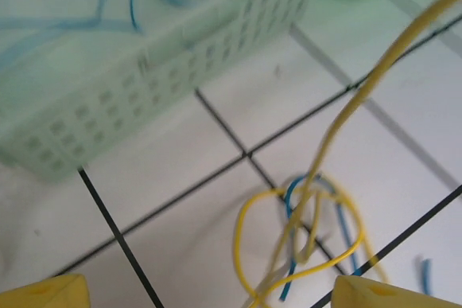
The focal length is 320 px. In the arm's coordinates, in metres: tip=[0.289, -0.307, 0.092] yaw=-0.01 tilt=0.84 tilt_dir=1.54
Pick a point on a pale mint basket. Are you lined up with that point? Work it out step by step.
Pale mint basket: at (51, 111)
Spot straight below the gripper: (206, 295)
Error right in the image ≈ -0.072 m
Error up in the image ≈ 0.077 m
Image right, in the arm's axes = (cos(yaw), sin(yaw)) = (cos(-0.01), sin(-0.01)) = (1.000, -0.010)
Image up, in the arm's axes = (-sin(yaw), cos(yaw)) = (0.010, 1.000)
Move = error right * image right + error up * image up = -0.072 * (1.000, -0.010) + 0.077 * (0.010, 1.000) = (-0.071, 0.078) m
New position = tip + move = (0.289, -0.307) + (-0.071, 0.078) = (0.218, -0.229) m
Length of the move = sqrt((-0.071)^2 + 0.078^2) = 0.105 m
Lined up (within 0.02 m)? 0.105 >= 0.02, so no
